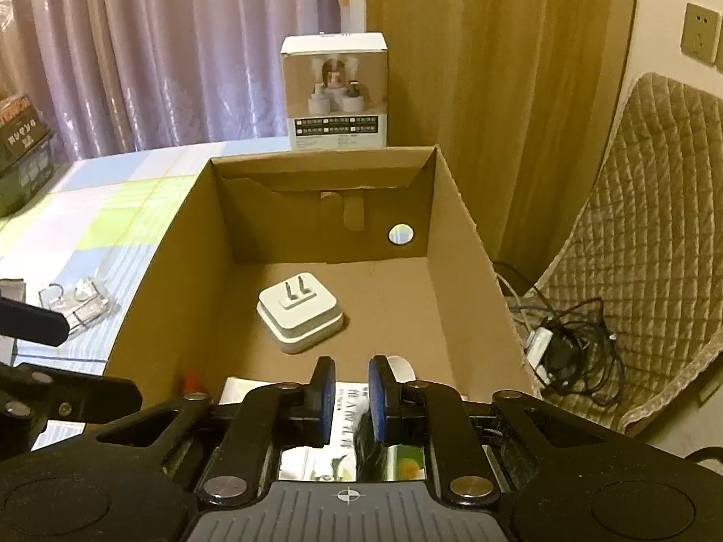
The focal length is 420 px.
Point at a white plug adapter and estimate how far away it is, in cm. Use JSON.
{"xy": [297, 308], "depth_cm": 36.0}
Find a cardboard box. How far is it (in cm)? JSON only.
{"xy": [325, 68], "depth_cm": 48.1}
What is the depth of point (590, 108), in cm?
68.3
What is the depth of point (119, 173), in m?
0.640
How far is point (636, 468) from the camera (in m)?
0.053
